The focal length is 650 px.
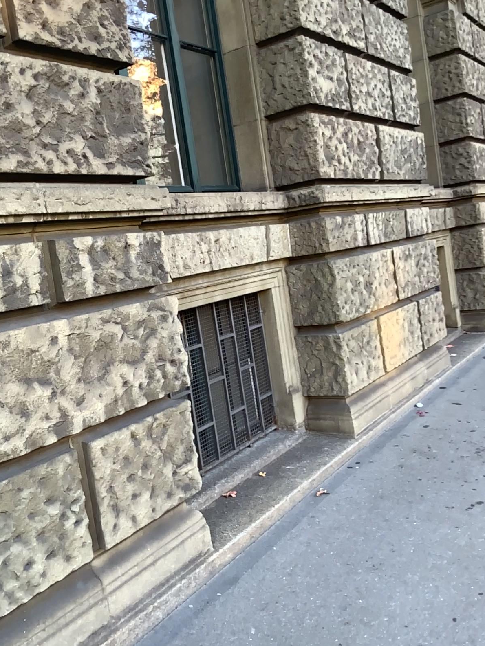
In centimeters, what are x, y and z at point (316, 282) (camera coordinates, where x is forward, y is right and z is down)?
(462, 53, -29)

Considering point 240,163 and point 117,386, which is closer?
point 117,386

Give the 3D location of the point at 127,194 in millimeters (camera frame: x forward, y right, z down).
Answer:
(2828, -508, -568)

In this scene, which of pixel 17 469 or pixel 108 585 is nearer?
pixel 17 469

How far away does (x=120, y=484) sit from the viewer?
2.75 meters

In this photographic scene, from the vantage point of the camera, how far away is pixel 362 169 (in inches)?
193

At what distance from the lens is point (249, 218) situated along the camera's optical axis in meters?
4.11

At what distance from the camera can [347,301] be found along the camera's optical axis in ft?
15.4

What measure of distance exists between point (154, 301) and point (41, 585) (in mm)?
1232

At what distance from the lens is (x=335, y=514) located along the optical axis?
357 centimetres

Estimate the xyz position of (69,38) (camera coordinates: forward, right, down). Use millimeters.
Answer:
(2634, -720, -1182)

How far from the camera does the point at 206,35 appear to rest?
4.53m

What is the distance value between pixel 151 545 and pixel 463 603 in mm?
1315

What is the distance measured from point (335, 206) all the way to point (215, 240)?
120 cm

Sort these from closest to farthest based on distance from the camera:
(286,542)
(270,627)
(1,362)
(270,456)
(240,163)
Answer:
1. (1,362)
2. (270,627)
3. (286,542)
4. (270,456)
5. (240,163)

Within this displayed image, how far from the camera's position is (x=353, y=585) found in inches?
113

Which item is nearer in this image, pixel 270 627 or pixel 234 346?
pixel 270 627

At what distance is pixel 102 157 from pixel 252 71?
2119 millimetres

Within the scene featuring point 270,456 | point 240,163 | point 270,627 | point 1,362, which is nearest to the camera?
point 1,362

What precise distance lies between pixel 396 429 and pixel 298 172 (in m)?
1.99

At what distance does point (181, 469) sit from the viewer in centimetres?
309

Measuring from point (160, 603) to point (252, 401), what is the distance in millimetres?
1838

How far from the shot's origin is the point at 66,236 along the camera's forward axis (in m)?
2.56
